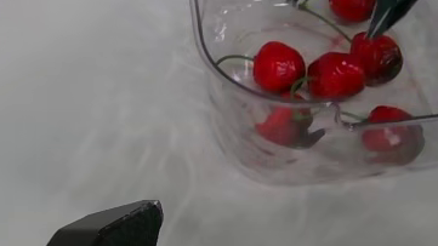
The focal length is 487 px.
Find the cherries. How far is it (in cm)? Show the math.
Position in the image: (338, 74)
Opposite edges: (308, 76), (364, 76)
Apparent span = 364 - 308 = 56 px
Real span ≈ 3.1 cm
Distance from the camera = focal length × real span / apparent span = 487 × 3.1 / 56 = 27.0 cm
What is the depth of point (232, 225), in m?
0.229
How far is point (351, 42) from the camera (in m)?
0.301
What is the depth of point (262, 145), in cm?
25.3
